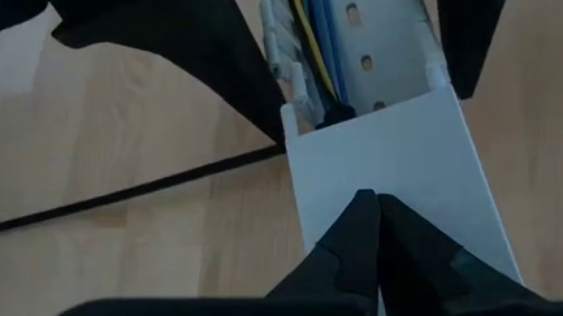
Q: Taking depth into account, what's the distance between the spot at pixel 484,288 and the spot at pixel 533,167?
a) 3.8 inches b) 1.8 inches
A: a
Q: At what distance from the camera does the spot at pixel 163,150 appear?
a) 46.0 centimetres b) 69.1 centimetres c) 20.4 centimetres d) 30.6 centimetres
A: c
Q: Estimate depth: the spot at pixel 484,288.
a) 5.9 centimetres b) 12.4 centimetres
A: a
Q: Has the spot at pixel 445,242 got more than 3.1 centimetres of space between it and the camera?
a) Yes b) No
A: a
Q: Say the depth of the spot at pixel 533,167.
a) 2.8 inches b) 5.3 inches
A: b
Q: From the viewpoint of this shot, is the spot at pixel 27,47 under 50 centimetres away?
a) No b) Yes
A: b
